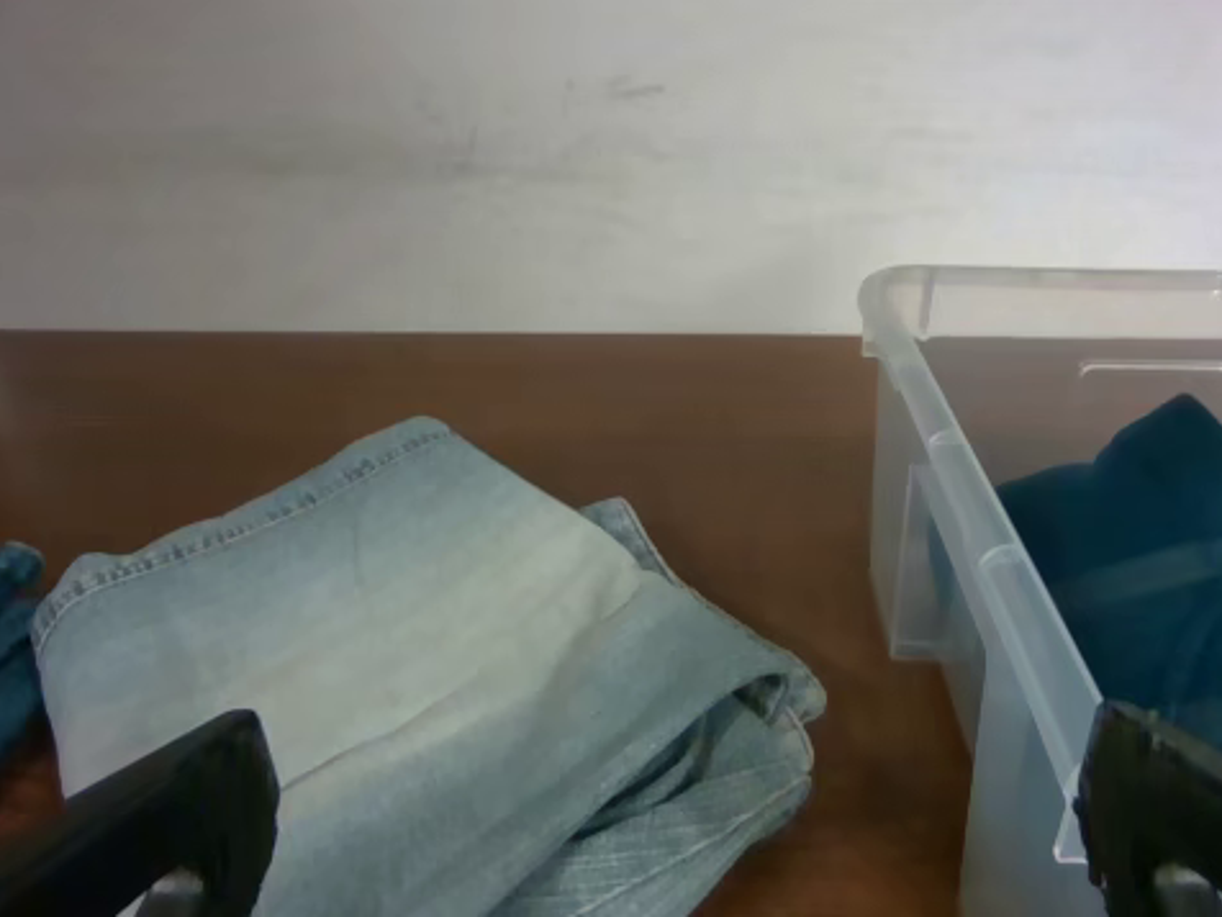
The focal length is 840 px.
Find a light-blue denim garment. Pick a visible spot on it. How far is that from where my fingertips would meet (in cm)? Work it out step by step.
Where the fingertips would meet: pixel (678, 751), depth: about 9.5 cm
Light-blue denim garment: pixel (542, 753), depth: about 24.5 cm
Forward = object depth - fingertip depth = 24.5 - 9.5 = 15.0 cm
Right of the fingertips: about -4.1 cm
Down from the fingertips: about 5.4 cm
Distance = sqrt(forward^2 + right^2 + down^2) = sqrt(15.0^2 + (-4.1)^2 + 5.4^2) = 16.5 cm
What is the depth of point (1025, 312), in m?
0.343
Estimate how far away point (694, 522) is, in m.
0.415
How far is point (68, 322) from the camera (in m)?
0.613
